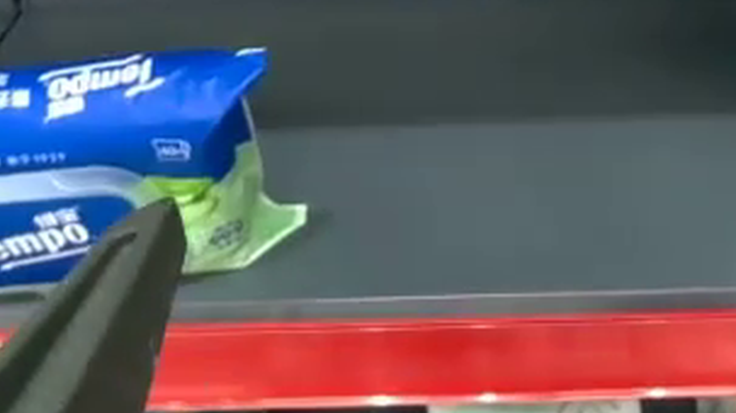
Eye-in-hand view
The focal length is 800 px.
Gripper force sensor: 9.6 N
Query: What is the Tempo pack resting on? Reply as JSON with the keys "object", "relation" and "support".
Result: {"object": "Tempo pack", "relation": "on", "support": "grey shelf"}
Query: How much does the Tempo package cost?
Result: I can't tell its price from the photo, as no price for it can be read.
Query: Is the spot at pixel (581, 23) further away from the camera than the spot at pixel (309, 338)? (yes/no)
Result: Yes
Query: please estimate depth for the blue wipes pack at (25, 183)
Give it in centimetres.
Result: Approx. 32.7 centimetres
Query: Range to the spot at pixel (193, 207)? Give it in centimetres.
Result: Approx. 34.2 centimetres
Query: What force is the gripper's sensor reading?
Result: The gripper's force sensor reads 9.6 N.
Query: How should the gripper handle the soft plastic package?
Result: Grip it gently around its body, so the soft wrapping isn't crushed or torn.
